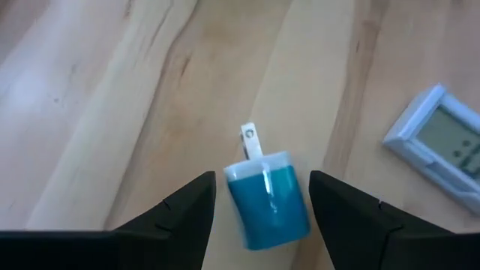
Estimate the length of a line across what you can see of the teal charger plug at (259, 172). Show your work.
True size ≈ 5.9 cm
Edges: (245, 124), (281, 245)
Size in pixels = √((281 − 245)² + (245 − 124)²) = 126 px
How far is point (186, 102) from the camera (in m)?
0.130
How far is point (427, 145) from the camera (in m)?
0.111
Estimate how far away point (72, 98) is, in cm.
13.2
